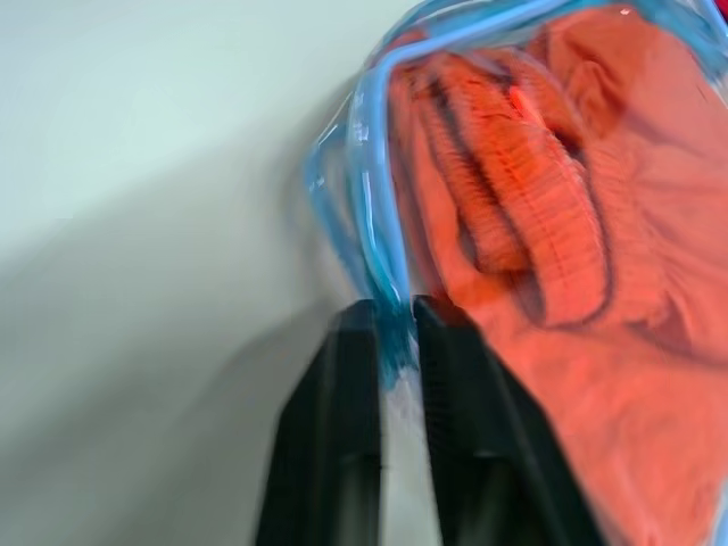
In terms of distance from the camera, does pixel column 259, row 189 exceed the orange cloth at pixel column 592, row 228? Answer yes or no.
Yes
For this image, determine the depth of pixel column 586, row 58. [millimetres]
Approx. 156 millimetres
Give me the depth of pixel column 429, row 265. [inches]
Approx. 4.7 inches
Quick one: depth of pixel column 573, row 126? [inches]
Approx. 5.5 inches
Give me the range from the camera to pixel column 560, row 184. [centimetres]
Approx. 12.2 centimetres
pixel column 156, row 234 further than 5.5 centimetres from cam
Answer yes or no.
Yes
